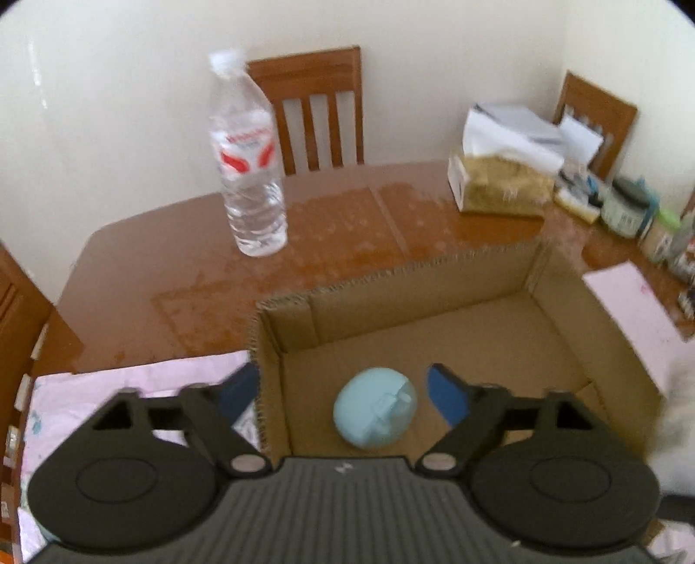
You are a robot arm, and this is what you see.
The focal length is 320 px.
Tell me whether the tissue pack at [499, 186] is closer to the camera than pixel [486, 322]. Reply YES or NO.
NO
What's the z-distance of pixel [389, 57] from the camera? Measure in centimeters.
86.4cm
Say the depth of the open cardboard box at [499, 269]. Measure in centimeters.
25.1cm
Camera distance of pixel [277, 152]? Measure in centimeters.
97.6cm
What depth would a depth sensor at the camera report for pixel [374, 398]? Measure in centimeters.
19.9cm
